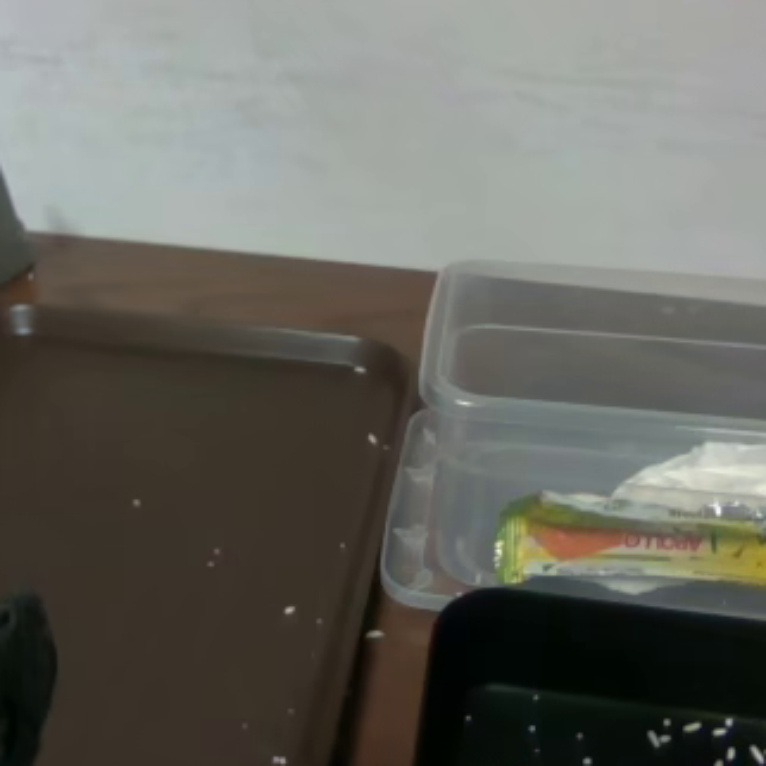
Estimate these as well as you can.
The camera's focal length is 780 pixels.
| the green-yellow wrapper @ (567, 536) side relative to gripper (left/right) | Right |
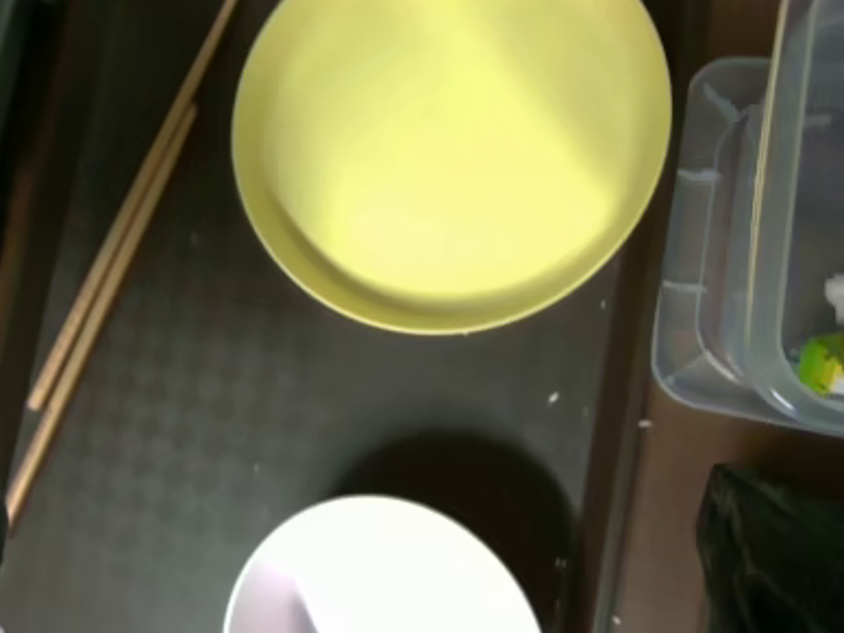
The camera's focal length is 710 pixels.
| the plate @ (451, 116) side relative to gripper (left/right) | Right |
